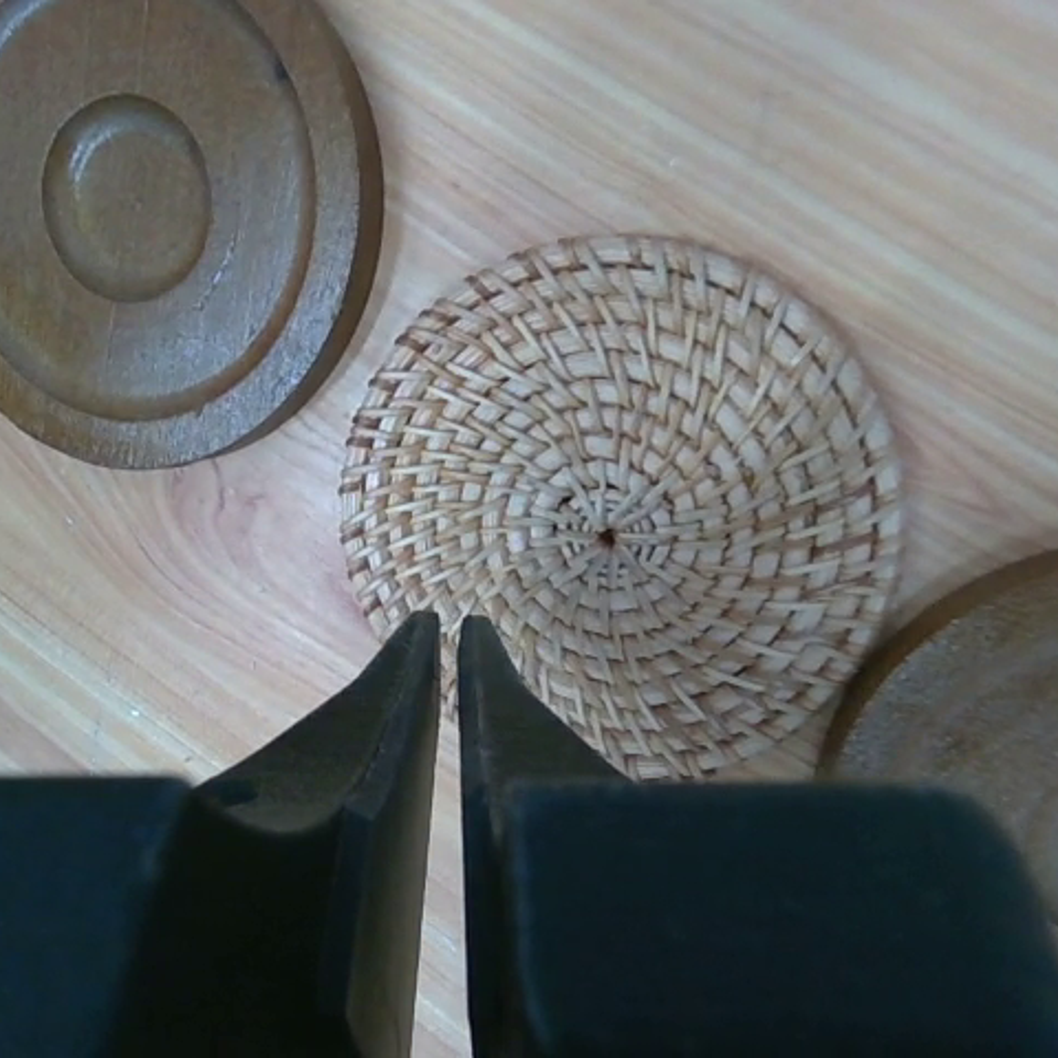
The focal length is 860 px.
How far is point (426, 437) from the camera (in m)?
0.167
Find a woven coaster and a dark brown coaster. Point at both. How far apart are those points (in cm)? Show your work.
Woven coaster: at (620, 452), depth ≈ 15.7 cm
Dark brown coaster: at (142, 177), depth ≈ 17.2 cm
Offset across the image ≈ 11.0 cm
Depth offset = 17.2 − 15.7 = 1.5 cm
Total distance = √(offset across the image² + depth offset²) = √(11.0² + 1.5²) = 11.1 cm
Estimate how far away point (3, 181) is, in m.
0.178
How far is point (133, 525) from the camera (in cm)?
19.7
